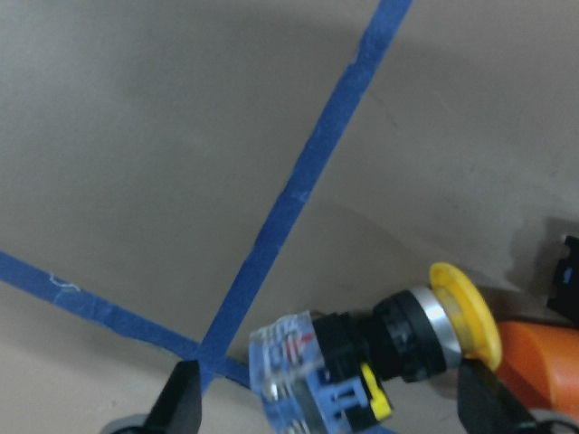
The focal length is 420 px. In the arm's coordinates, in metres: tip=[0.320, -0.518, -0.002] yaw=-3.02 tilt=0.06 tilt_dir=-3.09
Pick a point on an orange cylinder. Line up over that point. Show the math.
Orange cylinder: at (539, 366)
Going straight down, the gripper lands at: (324, 369)
Error right in the picture ≈ 0.064 m
Error up in the picture ≈ 0.013 m
Picture right, in the arm's axes = (cos(yaw), sin(yaw)) = (cos(-3.02), sin(-3.02)) = (-0.993, -0.121)
Picture up, in the arm's axes = (-sin(yaw), cos(yaw)) = (0.121, -0.993)
Move = error right · picture right + error up · picture up = 0.064 · (-0.993, -0.121) + 0.013 · (0.121, -0.993) = (-0.062, -0.021) m
Goal = tip + move = (0.320, -0.518) + (-0.062, -0.021) = (0.258, -0.539) m
Length of the move = √((-0.062)² + (-0.021)²) = 0.065 m
Lined up before the move (within 0.02 m)? 0.065 ≥ 0.02, so no
